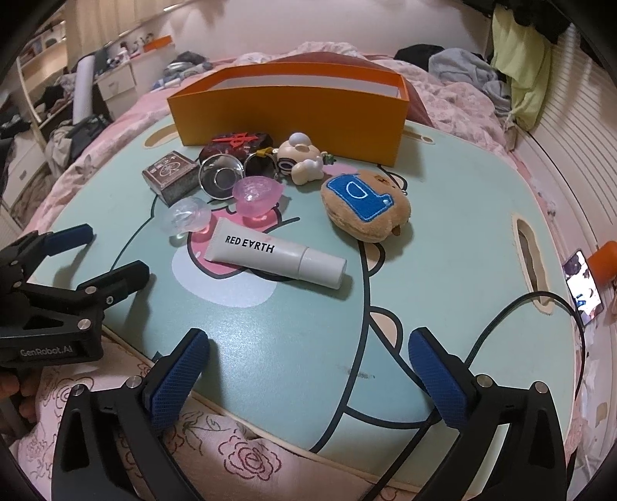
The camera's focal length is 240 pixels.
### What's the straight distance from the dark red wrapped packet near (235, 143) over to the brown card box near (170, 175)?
Roughly 2.4 inches.

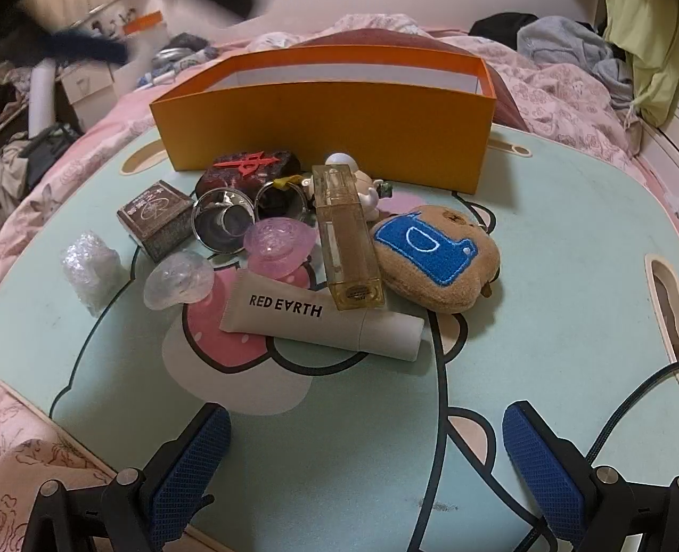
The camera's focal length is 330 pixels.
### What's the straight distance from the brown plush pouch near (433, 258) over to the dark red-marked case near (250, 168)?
Roughly 4.7 inches.

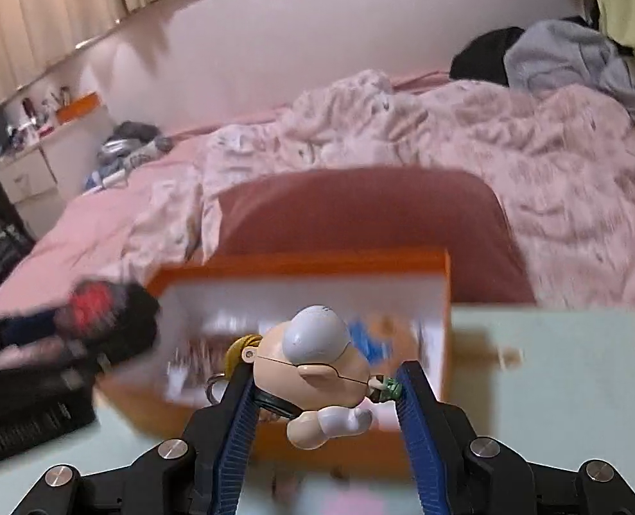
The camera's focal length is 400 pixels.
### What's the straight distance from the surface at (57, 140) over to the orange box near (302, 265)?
Roughly 55.6 inches.

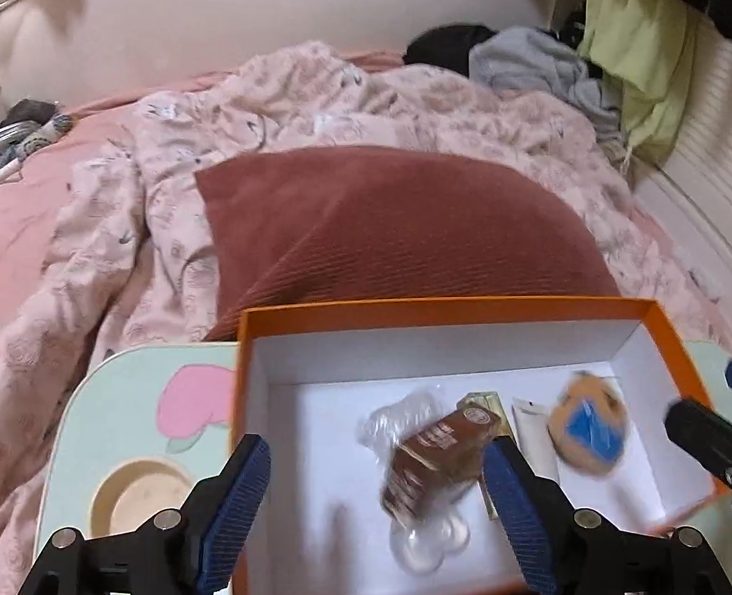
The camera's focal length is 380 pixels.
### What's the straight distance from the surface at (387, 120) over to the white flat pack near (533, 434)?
Roughly 16.5 inches.

